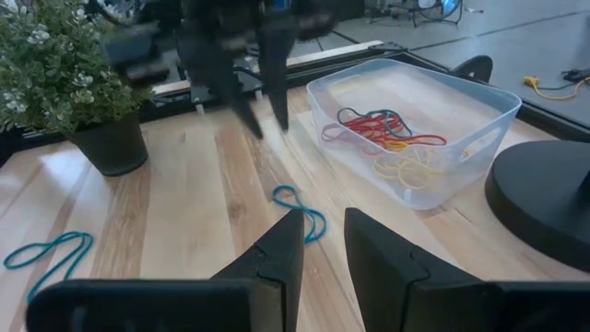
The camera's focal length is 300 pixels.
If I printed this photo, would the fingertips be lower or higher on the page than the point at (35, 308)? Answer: higher
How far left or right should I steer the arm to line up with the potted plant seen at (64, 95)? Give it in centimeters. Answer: left 23.2 centimeters
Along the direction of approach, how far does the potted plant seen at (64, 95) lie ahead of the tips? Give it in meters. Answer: 0.194 meters
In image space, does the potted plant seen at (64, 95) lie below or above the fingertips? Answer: above
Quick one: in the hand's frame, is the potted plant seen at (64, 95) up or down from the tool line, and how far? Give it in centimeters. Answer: up 2.0 centimeters
